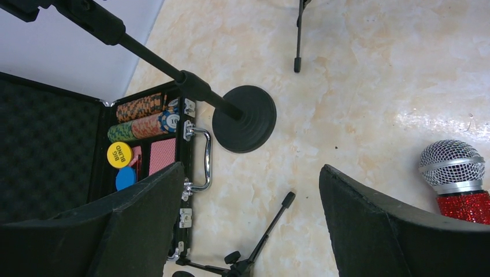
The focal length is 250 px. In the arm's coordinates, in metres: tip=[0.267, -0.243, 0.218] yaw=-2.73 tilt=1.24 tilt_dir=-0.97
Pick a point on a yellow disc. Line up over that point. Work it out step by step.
Yellow disc: at (119, 152)
Where the gripper would land: (327, 197)
Offset right in the picture ≈ -0.369 m
Offset up in the picture ≈ 0.095 m
Picture right, in the arm's axes = (cos(yaw), sin(yaw)) = (cos(-2.73), sin(-2.73)) = (-0.916, -0.400)
Picture up, in the arm's axes = (-sin(yaw), cos(yaw)) = (0.400, -0.916)
Move = offset right * picture right + offset up * picture up = -0.369 * (-0.916, -0.400) + 0.095 * (0.400, -0.916) = (0.376, 0.061) m
Target = tip + move = (0.267, -0.243) + (0.376, 0.061) = (0.643, -0.182) m
Length of the move = sqrt(0.376^2 + 0.061^2) = 0.381 m
Lined up already (within 0.02 m)? 0.381 >= 0.02, so no
